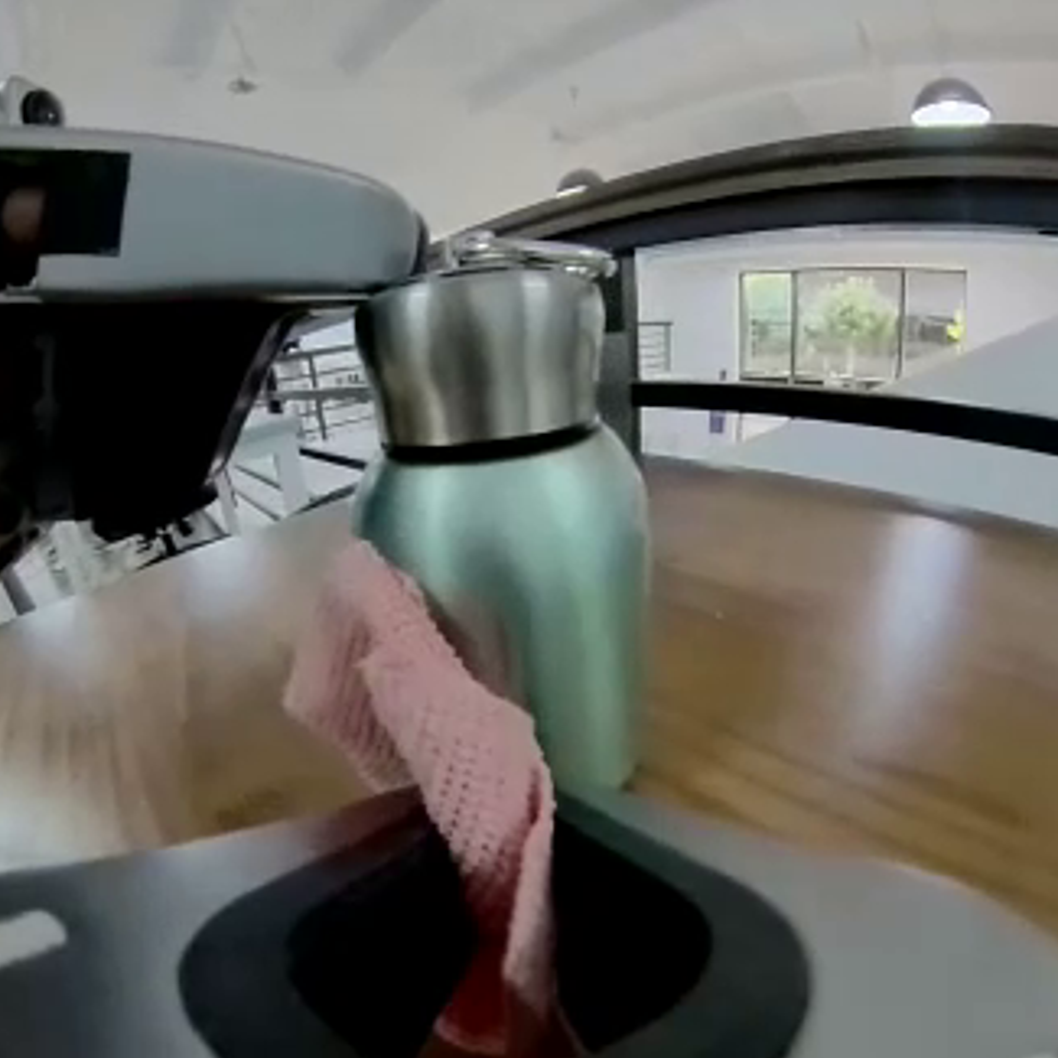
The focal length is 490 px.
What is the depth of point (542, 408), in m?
0.092
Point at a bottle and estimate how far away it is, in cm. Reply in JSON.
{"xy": [499, 493], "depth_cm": 9.1}
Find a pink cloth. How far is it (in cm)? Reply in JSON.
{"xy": [493, 782], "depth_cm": 7.4}
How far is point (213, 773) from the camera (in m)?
0.157
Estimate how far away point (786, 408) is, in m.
0.448
